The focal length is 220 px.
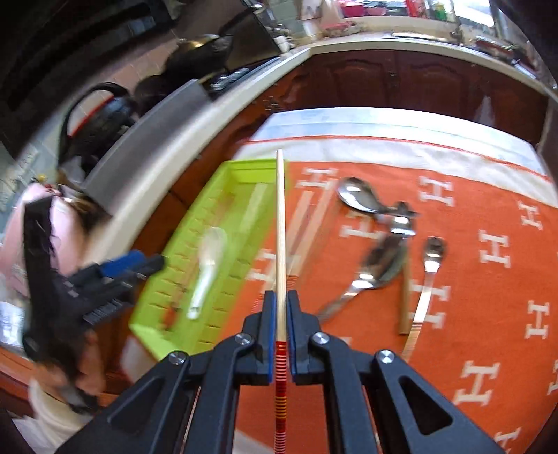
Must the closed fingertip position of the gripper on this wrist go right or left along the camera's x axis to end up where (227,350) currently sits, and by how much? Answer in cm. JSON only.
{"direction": "left", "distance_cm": 2.0}

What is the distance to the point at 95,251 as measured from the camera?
28.2 cm

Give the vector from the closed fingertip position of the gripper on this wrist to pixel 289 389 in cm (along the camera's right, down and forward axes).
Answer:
(0.9, 10.5, 4.0)

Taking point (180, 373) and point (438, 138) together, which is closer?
point (180, 373)

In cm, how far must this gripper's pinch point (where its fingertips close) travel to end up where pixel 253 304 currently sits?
11.5

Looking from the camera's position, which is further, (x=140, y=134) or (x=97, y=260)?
(x=140, y=134)

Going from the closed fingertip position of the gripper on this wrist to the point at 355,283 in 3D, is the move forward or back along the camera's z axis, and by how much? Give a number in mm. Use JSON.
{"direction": "forward", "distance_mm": 69}

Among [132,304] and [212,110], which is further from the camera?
[212,110]

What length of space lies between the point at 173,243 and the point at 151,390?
25.4cm

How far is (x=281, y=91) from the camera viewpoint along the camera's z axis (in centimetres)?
56.5

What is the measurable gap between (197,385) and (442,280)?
22.2 centimetres

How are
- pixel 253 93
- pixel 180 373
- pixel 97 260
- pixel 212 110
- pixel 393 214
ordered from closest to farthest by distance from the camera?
pixel 180 373
pixel 393 214
pixel 97 260
pixel 212 110
pixel 253 93

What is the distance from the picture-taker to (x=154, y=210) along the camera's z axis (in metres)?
0.35

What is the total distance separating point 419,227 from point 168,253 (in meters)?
0.32

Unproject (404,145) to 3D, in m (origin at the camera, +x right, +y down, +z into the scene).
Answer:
(0.201, -0.153, 0.274)

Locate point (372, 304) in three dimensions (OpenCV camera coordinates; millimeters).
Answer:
(91, 61, 186)

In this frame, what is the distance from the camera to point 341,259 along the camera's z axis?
0.735 ft

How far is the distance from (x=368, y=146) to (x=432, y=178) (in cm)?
11.7

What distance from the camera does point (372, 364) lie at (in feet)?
0.21

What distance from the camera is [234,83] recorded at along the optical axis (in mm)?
491

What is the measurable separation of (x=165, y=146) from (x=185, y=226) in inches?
8.48

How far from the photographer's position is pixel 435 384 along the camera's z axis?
120 mm

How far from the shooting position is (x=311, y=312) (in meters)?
0.20

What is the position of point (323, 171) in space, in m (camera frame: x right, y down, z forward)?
(0.065, -0.105, 0.304)

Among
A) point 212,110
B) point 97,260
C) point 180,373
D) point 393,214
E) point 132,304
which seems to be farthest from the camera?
point 212,110

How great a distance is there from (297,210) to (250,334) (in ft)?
0.71

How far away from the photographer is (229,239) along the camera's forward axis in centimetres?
29.8
